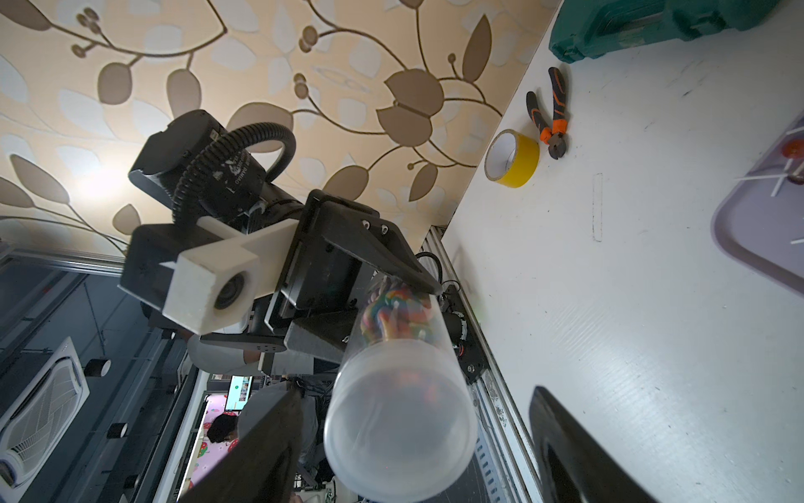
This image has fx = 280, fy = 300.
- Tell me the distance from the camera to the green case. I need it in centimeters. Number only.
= 37.7
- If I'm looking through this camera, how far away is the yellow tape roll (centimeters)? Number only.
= 52.1
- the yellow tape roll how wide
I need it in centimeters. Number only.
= 9.8
